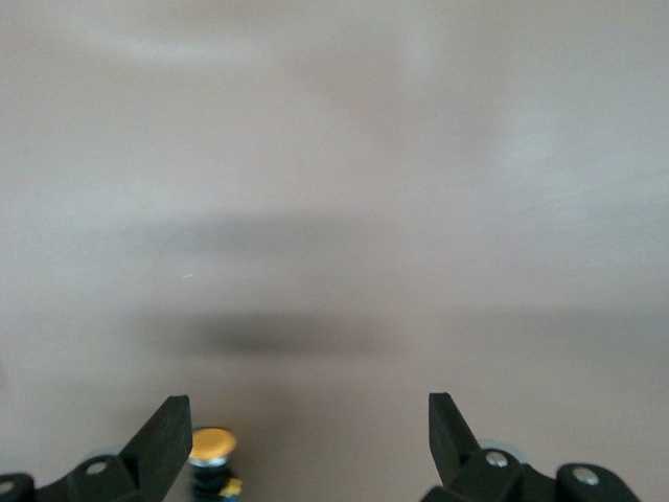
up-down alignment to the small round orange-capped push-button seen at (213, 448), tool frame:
11.7 centimetres down
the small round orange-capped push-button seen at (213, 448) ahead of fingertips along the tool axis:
15.1 centimetres
